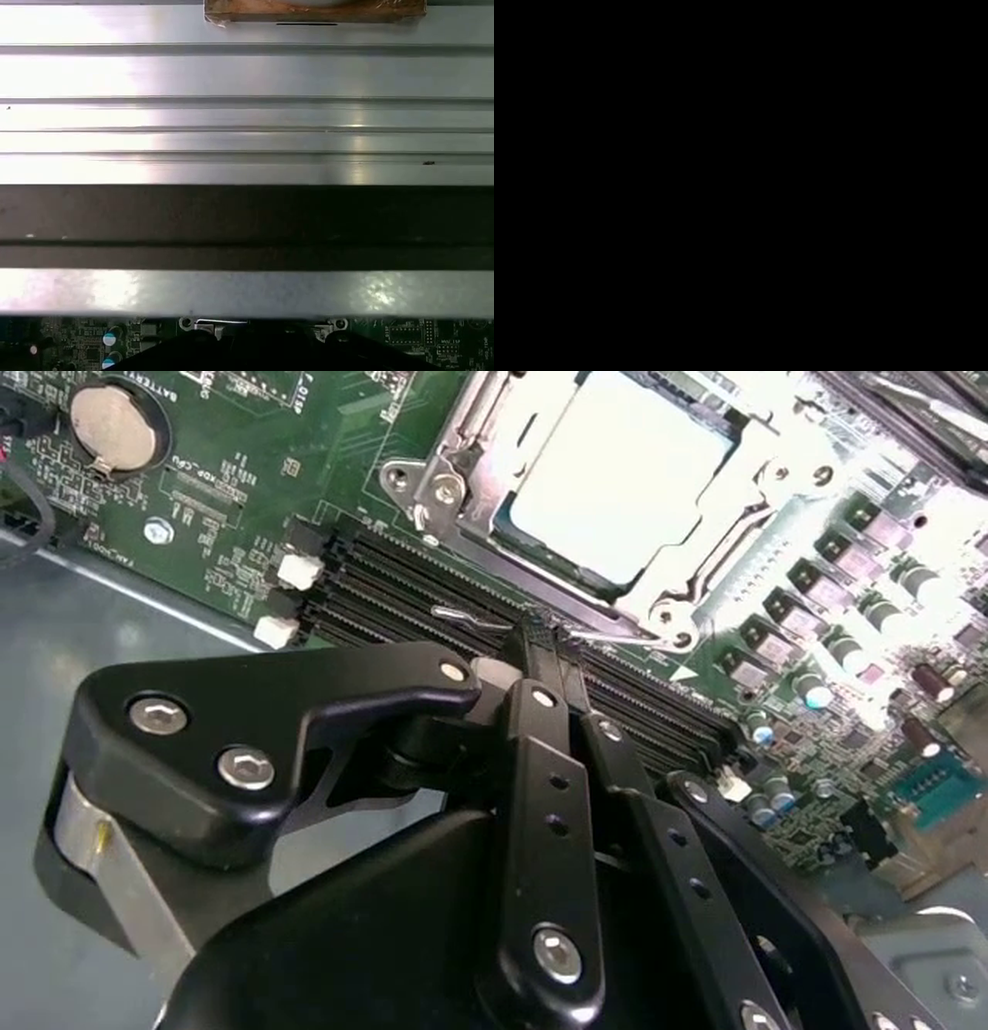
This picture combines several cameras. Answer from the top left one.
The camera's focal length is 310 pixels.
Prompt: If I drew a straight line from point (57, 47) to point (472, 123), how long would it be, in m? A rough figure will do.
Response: 0.31 metres

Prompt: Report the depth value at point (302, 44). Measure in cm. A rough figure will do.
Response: 22 centimetres

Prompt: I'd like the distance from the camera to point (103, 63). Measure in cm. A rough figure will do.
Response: 22 centimetres

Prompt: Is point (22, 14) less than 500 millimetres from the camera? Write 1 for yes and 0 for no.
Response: 1

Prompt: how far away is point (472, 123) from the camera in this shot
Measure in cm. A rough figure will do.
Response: 22 centimetres

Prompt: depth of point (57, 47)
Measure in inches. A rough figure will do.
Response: 9 inches

